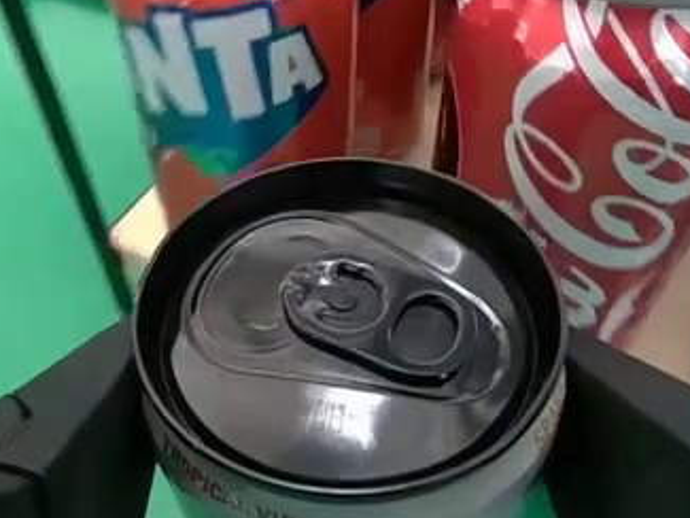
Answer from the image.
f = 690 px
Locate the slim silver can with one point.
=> column 336, row 327
